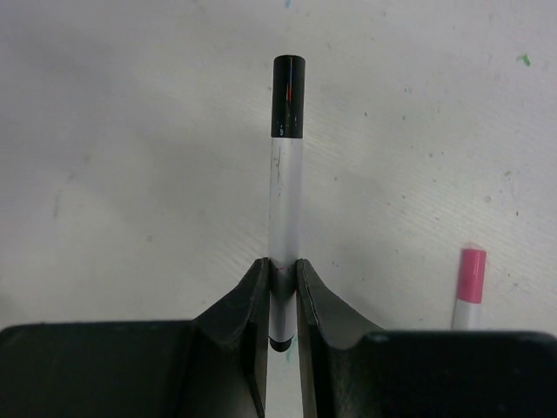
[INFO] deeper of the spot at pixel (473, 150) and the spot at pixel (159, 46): the spot at pixel (159, 46)
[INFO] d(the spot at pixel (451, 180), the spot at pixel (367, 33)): 4.4 inches
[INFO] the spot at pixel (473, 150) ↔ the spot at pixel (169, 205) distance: 8.3 inches
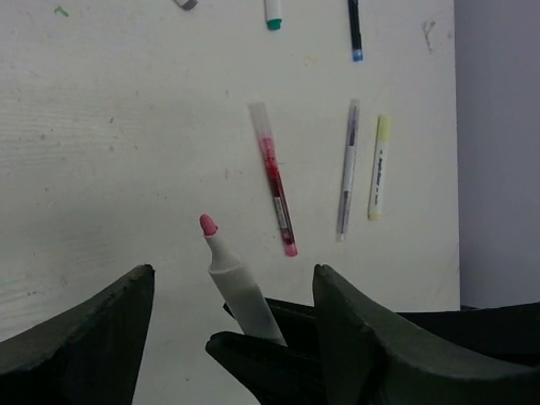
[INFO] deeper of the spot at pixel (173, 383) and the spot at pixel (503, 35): the spot at pixel (503, 35)
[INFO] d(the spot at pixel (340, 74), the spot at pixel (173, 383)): 13.2 inches
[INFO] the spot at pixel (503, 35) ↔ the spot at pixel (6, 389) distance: 29.8 inches
